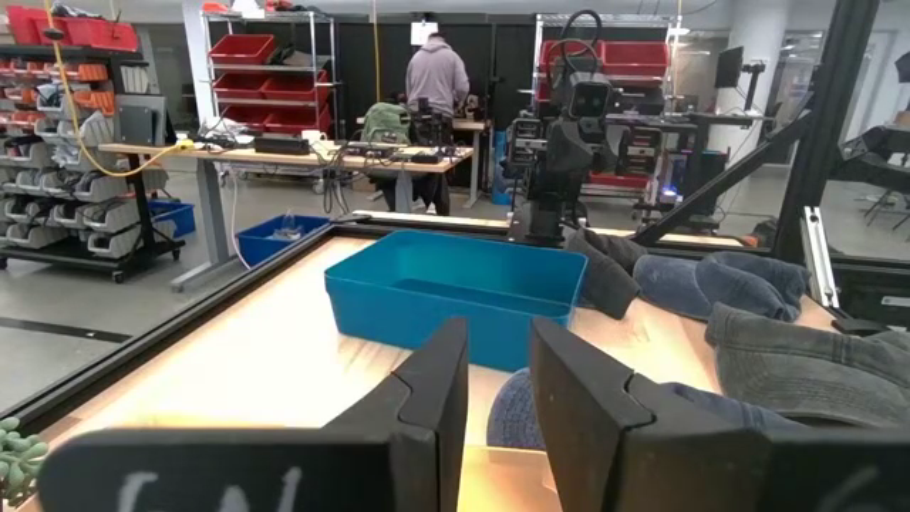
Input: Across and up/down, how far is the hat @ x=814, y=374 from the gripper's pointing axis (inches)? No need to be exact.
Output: Right by 11 inches; down by 6 inches
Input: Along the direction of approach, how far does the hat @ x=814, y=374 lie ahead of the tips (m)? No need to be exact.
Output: 0.22 metres
